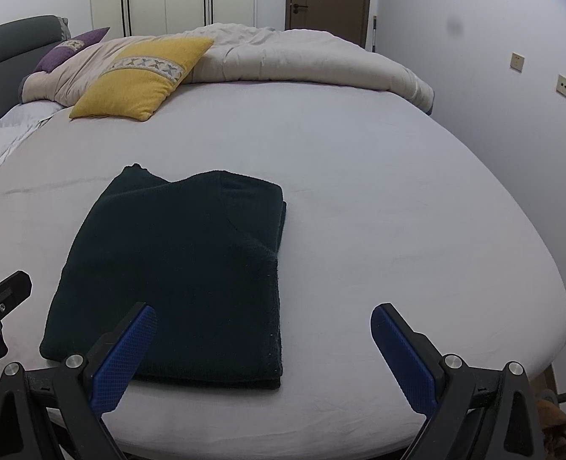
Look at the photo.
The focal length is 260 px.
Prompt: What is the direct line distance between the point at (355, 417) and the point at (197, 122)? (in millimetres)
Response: 624 millimetres

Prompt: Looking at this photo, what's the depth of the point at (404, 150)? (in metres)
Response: 0.516 metres

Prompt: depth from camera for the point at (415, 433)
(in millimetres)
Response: 164 millimetres

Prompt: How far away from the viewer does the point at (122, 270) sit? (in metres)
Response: 0.253 metres

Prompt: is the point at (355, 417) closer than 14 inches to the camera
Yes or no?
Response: yes

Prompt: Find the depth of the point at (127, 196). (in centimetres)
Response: 33.4 centimetres

